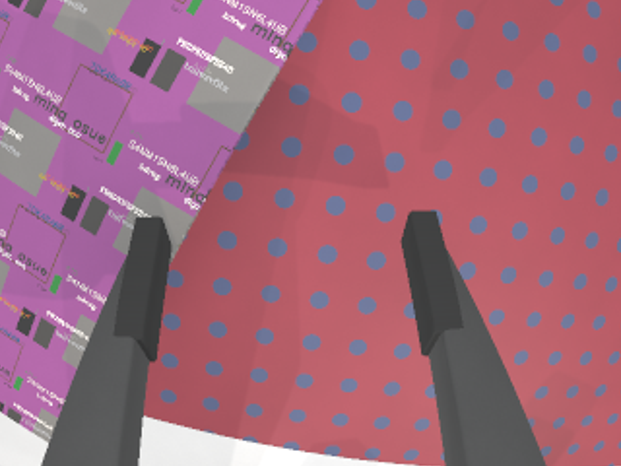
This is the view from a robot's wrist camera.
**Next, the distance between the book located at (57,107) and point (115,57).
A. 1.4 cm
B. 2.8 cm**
B.

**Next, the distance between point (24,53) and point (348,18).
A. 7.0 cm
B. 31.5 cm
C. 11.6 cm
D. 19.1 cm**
C.

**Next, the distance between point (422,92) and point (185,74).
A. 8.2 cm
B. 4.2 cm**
A.

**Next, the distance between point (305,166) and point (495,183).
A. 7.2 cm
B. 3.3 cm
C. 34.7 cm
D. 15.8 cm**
A.

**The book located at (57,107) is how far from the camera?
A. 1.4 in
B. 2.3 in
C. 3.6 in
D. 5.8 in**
D.

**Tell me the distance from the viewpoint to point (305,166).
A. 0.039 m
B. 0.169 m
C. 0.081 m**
B.

